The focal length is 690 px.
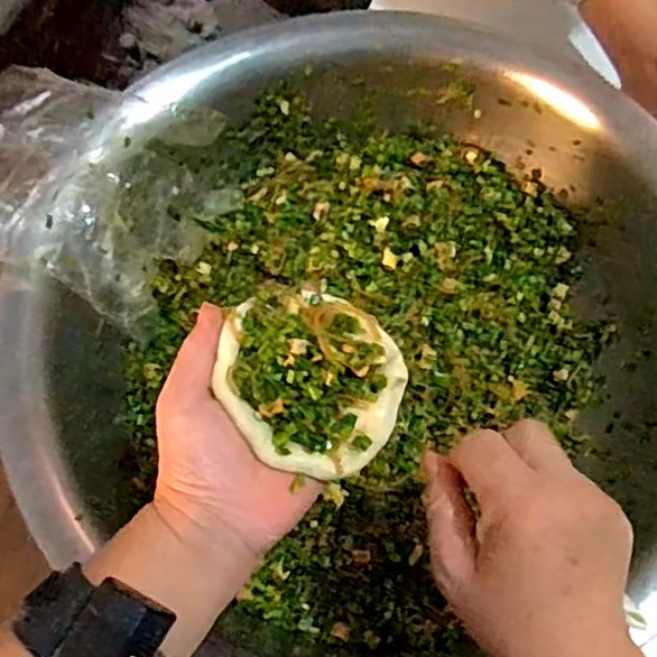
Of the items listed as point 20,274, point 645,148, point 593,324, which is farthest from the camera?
point 593,324

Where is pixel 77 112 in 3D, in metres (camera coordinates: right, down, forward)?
(-0.148, -0.127, 0.438)

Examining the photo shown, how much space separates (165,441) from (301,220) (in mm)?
244

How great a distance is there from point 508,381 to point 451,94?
22.2 centimetres

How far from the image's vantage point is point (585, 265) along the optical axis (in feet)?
1.800

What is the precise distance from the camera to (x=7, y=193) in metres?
0.428

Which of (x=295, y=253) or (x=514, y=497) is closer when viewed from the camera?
(x=514, y=497)

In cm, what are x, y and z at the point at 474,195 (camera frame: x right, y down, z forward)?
(11.8, -10.5, 55.7)

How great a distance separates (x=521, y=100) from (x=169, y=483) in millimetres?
377

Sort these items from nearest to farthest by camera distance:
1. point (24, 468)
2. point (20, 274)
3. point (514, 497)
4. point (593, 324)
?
point (514, 497) < point (24, 468) < point (20, 274) < point (593, 324)

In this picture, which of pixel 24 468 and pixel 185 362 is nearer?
pixel 185 362

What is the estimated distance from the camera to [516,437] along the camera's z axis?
31.4 centimetres

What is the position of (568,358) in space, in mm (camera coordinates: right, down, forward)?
(194, 24, 542)

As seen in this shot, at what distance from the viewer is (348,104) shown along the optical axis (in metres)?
0.560

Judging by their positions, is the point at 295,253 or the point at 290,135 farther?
the point at 290,135

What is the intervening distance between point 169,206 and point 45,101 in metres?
0.112

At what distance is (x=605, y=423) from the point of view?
51.0 centimetres

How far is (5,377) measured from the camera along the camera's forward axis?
42.9 cm

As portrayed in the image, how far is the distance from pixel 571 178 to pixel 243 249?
10.09 inches

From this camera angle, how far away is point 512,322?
0.505 meters

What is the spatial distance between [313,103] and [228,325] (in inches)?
10.37

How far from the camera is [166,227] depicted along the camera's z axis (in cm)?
51.2

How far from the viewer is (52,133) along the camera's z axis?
1.421ft
